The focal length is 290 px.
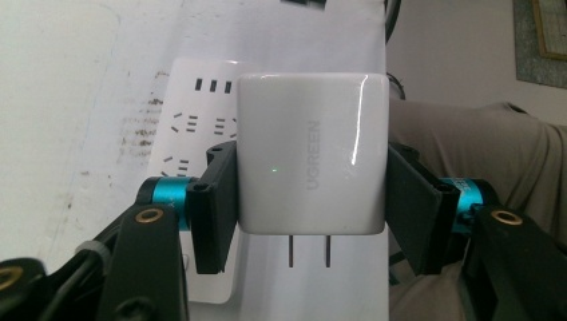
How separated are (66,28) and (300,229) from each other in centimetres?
37.4

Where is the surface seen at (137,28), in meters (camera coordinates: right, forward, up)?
(-0.164, 0.323, 0.148)

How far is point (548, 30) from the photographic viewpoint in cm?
112.2

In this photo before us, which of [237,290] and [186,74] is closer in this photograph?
[237,290]

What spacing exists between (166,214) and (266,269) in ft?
0.65

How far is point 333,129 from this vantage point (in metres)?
0.09

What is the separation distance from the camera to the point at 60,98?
11.63 inches

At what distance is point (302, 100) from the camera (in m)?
0.09

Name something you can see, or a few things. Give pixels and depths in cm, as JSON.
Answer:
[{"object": "white UGREEN wall charger", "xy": [310, 161], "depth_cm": 9.4}]

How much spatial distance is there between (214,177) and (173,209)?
13mm

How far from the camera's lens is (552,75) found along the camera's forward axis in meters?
1.09

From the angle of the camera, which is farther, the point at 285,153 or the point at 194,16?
the point at 194,16

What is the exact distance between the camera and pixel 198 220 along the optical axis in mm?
75

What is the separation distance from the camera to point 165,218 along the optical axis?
70 millimetres

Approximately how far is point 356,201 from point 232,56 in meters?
0.27

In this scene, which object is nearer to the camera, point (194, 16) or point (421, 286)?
point (194, 16)

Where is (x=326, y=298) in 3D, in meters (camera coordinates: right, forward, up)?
(0.037, 0.247, -0.118)

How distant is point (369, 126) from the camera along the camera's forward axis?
0.09 meters
